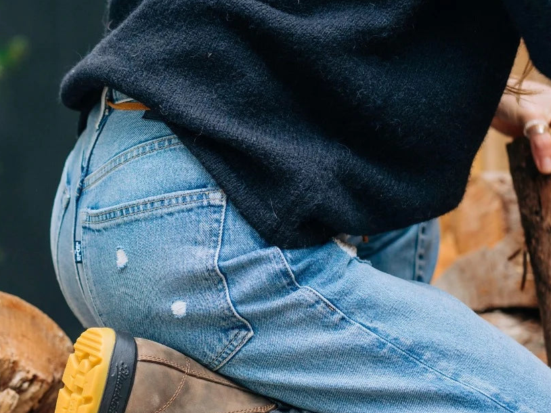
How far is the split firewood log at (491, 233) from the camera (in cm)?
211.3
